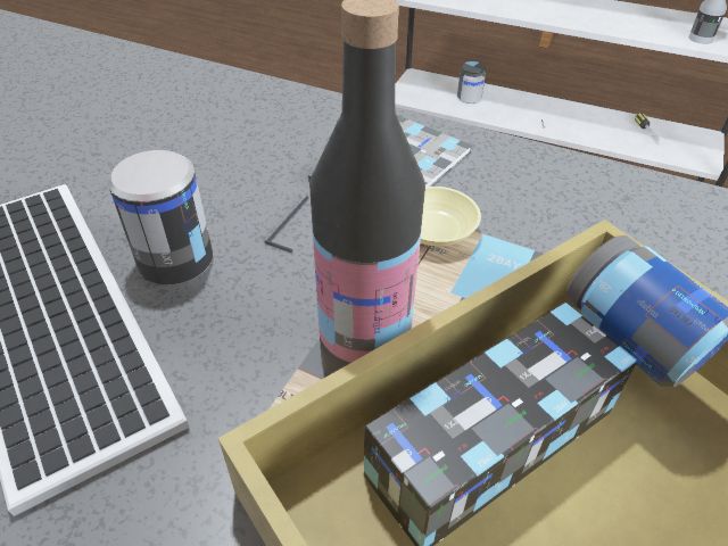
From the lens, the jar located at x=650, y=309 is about 0.43 meters away.
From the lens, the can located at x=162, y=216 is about 0.53 meters away.
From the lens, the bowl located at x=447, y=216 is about 0.66 meters away.
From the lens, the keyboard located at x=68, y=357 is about 0.51 meters away.
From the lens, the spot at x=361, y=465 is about 0.46 meters away.
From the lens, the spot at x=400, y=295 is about 0.44 meters away.
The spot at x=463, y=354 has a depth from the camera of 0.51 meters.
